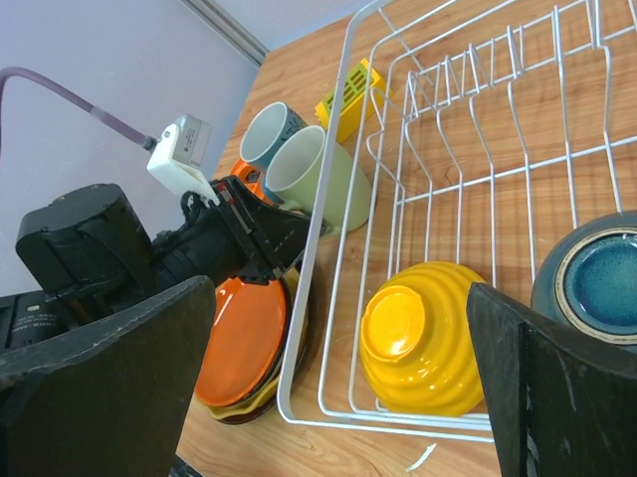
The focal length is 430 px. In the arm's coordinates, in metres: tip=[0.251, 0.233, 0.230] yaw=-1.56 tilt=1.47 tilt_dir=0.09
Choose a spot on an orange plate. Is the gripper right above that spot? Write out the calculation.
Orange plate: pixel (250, 322)
Spot straight below the gripper: (546, 394)
Gap right in the image ≈ -0.281 m
Gap up in the image ≈ 0.108 m
Image right, in the arm's axes = (cos(yaw), sin(yaw)) = (cos(-1.56), sin(-1.56)) = (0.011, -1.000)
Image up, in the arm's axes = (-sin(yaw), cos(yaw)) = (1.000, 0.011)
Move = gap right * image right + gap up * image up = -0.281 * (0.011, -1.000) + 0.108 * (1.000, 0.011) = (0.105, 0.282) m
Goal = tip + move = (0.251, 0.233) + (0.105, 0.282) = (0.356, 0.515) m
Length of the move = sqrt(0.105^2 + 0.282^2) = 0.301 m
Lined up (within 0.02 m)? 0.301 >= 0.02, so no
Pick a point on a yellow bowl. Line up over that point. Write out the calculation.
Yellow bowl: pixel (417, 353)
Spot straight below the gripper: (546, 394)
Gap right in the image ≈ -0.056 m
Gap up in the image ≈ 0.023 m
Image right, in the arm's axes = (cos(yaw), sin(yaw)) = (cos(-1.56), sin(-1.56)) = (0.011, -1.000)
Image up, in the arm's axes = (-sin(yaw), cos(yaw)) = (1.000, 0.011)
Move = gap right * image right + gap up * image up = -0.056 * (0.011, -1.000) + 0.023 * (1.000, 0.011) = (0.022, 0.056) m
Goal = tip + move = (0.251, 0.233) + (0.022, 0.056) = (0.273, 0.289) m
Length of the move = sqrt(0.022^2 + 0.056^2) = 0.060 m
Lined up already (within 0.02 m)? 0.060 >= 0.02, so no
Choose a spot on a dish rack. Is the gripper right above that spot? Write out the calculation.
Dish rack: pixel (587, 101)
Spot straight below the gripper: (546, 394)
Gap right in the image ≈ 0.091 m
Gap up in the image ≈ 0.230 m
Image right, in the arm's axes = (cos(yaw), sin(yaw)) = (cos(-1.56), sin(-1.56)) = (0.011, -1.000)
Image up, in the arm's axes = (-sin(yaw), cos(yaw)) = (1.000, 0.011)
Move = gap right * image right + gap up * image up = 0.091 * (0.011, -1.000) + 0.230 * (1.000, 0.011) = (0.231, -0.088) m
Goal = tip + move = (0.251, 0.233) + (0.231, -0.088) = (0.482, 0.145) m
Length of the move = sqrt(0.231^2 + (-0.088)^2) = 0.247 m
Lined up (within 0.02 m)? 0.247 >= 0.02, so no
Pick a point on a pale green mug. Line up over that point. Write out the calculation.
Pale green mug: pixel (297, 194)
Spot straight below the gripper: (546, 394)
Gap right in the image ≈ -0.161 m
Gap up in the image ≈ 0.194 m
Image right, in the arm's axes = (cos(yaw), sin(yaw)) = (cos(-1.56), sin(-1.56)) = (0.011, -1.000)
Image up, in the arm's axes = (-sin(yaw), cos(yaw)) = (1.000, 0.011)
Move = gap right * image right + gap up * image up = -0.161 * (0.011, -1.000) + 0.194 * (1.000, 0.011) = (0.192, 0.163) m
Goal = tip + move = (0.251, 0.233) + (0.192, 0.163) = (0.443, 0.396) m
Length of the move = sqrt(0.192^2 + 0.163^2) = 0.252 m
Lined up already (within 0.02 m)? 0.252 >= 0.02, so no
